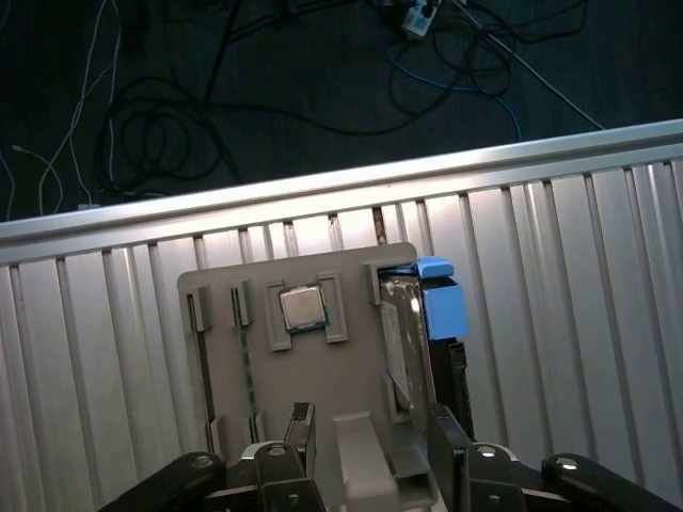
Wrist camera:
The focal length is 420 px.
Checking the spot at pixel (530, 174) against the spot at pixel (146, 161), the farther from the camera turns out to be the spot at pixel (146, 161).
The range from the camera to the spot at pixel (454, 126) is 125.7 cm.
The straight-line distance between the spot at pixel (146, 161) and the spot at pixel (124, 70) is 27.1 cm.
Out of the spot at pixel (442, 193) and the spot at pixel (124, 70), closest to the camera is the spot at pixel (442, 193).
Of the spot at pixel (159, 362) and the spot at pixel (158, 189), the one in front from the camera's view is the spot at pixel (159, 362).
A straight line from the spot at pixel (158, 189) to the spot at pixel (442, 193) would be 101.9 cm long.
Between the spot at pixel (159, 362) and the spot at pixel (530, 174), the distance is 36.9 cm.
